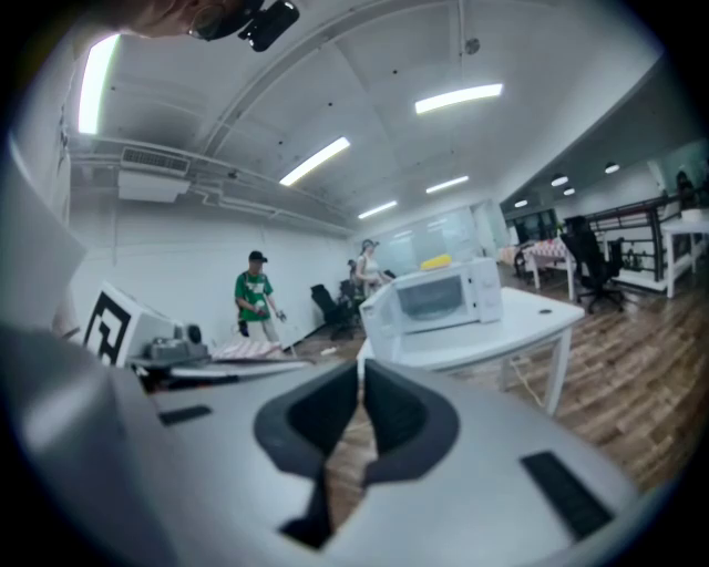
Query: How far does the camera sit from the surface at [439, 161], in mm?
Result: 4077
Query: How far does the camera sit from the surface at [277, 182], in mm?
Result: 2292
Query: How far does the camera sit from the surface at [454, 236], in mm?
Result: 4970
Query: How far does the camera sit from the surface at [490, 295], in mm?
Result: 541
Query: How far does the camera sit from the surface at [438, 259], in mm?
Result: 726
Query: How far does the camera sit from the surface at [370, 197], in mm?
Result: 5527
